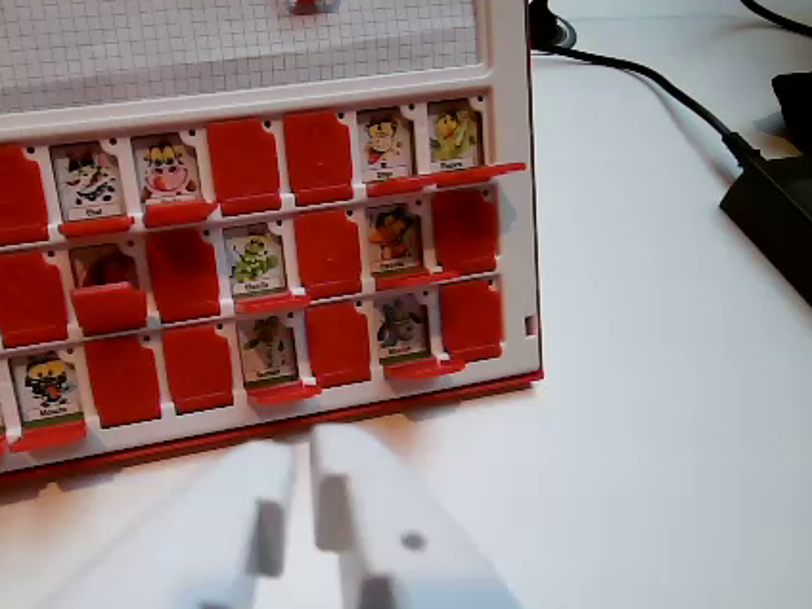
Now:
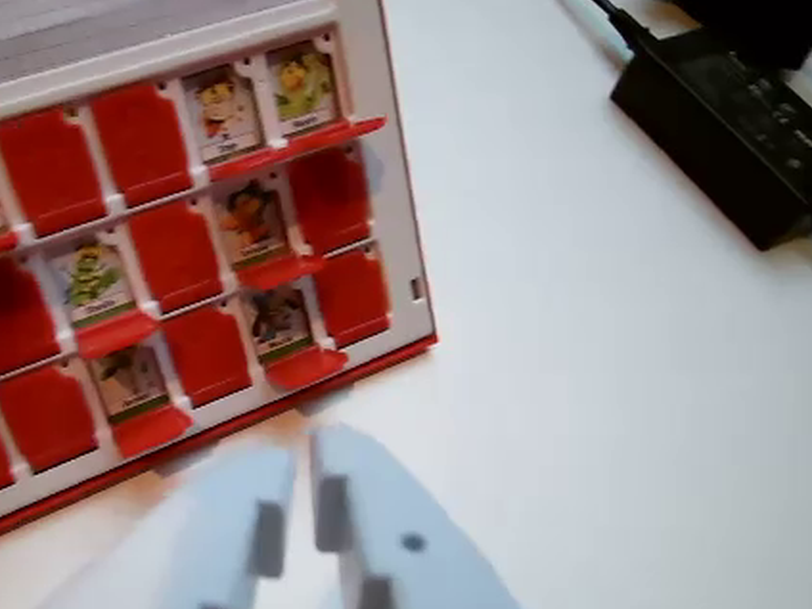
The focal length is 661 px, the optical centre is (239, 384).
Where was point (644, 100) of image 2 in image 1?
[751, 211]
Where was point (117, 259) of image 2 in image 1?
[279, 248]
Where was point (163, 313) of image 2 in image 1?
[309, 299]
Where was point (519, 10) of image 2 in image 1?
[640, 125]
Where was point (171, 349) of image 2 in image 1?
[307, 334]
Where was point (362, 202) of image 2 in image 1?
[492, 239]
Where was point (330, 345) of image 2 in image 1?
[445, 358]
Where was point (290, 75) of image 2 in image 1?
[444, 125]
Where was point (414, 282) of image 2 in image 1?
[528, 319]
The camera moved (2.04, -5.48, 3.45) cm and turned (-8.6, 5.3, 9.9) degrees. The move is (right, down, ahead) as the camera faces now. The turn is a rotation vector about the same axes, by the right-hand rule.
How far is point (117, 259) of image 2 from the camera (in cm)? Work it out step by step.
In image 1: (279, 248)
Lens distortion: small
Corrected for the turn = (279, 248) rotated by (8.6, -5.3, -9.9) degrees = (185, 141)
Shift in y = 141 − 259 = -118 px
Pixels from centre = 141 − 384 = -243 px
Depth = (focal length × move down − pixels from centre × move ahead) ÷ shift = (661 × (-5.48) − (-243) × 3.45) ÷ (-118) = (-3622.28 − (-838.35)) ÷ (-118) = -2783.93 ÷ (-118) = 23.6 cm
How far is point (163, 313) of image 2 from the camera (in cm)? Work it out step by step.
In image 1: (309, 299)
Lens distortion: small
Corrected for the turn = (309, 299) rotated by (8.6, -5.3, -9.9) degrees = (224, 191)
Shift in y = 191 − 313 = -122 px
Pixels from centre = 191 − 384 = -193 px
Depth = (focal length × move down − pixels from centre × move ahead) ÷ shift = (661 × (-5.48) − (-193) × 3.45) ÷ (-122) = (-3622.28 − (-665.85)) ÷ (-122) = -2956.43 ÷ (-122) = 24.2 cm
